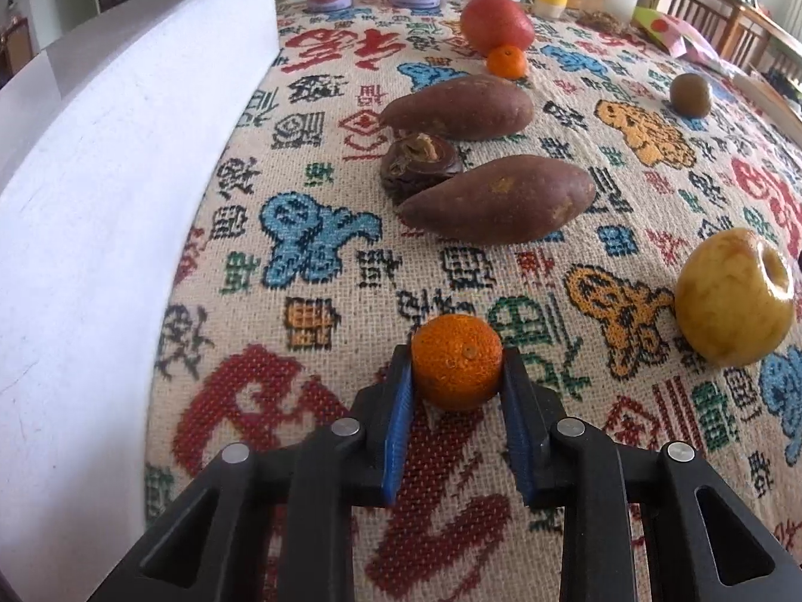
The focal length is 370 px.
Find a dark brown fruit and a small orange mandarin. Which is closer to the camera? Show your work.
Dark brown fruit: at (419, 161), depth ≈ 16.8 cm
Small orange mandarin: at (456, 367), depth ≈ 10.4 cm
Compare the depths: 10.4 < 16.8
Closer: small orange mandarin
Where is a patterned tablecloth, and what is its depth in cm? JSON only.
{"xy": [315, 261], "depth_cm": 15.5}
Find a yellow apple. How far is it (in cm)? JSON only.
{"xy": [734, 298], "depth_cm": 11.5}
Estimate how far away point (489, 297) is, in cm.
15.4
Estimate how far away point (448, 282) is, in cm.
15.7
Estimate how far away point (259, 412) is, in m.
0.113
